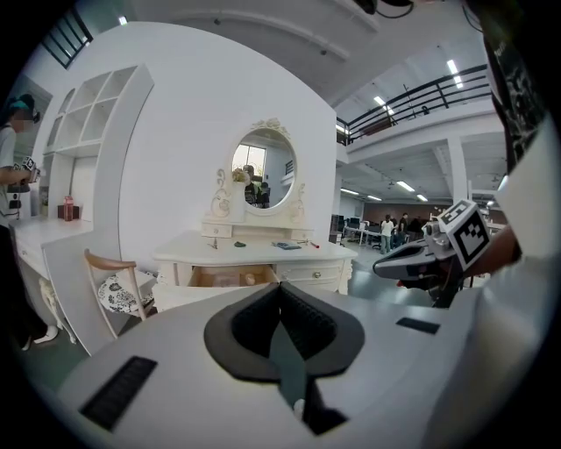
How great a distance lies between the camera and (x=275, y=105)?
81.6 centimetres

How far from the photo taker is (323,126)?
3.318 feet

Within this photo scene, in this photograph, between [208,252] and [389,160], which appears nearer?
[208,252]

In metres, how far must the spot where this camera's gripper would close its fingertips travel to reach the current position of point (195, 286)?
0.46

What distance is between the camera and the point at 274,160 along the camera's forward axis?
2.981 ft

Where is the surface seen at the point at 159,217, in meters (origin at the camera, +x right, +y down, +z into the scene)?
(-0.785, -0.033, 0.691)

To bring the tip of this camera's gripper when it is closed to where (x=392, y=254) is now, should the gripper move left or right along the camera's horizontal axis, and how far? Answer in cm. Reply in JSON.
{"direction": "right", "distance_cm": 19.0}

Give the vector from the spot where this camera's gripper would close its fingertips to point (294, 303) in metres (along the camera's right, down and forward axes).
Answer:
(0.003, 0.006, -0.024)

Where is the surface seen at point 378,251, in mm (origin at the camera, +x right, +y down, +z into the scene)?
(3812, 1124, 4327)

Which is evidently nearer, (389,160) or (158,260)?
(158,260)

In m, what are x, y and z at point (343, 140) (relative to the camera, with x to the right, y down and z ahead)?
(1.749, -2.223, 3.067)

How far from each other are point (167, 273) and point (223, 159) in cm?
71.8

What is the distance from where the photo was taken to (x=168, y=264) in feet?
1.28

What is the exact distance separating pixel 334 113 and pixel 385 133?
182.4 cm

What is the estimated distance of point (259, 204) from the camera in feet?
2.97

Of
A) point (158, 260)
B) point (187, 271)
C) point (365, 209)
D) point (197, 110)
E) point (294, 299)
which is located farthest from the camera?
point (365, 209)

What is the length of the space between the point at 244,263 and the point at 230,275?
0.14 m

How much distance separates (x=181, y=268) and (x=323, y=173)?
3.741 ft

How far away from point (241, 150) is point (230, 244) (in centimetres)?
62.4

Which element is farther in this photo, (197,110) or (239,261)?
(197,110)

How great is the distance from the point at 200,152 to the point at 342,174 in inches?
170.07

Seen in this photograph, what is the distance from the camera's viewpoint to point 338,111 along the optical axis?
2704 millimetres

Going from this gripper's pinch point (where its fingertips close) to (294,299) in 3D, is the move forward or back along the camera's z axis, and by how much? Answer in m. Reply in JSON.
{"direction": "back", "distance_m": 0.023}

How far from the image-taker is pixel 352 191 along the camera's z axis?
4741mm

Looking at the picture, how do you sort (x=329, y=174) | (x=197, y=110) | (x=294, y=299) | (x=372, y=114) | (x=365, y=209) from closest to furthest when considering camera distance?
(x=294, y=299) → (x=197, y=110) → (x=329, y=174) → (x=372, y=114) → (x=365, y=209)

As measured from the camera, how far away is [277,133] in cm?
85.6

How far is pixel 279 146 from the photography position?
0.91 meters
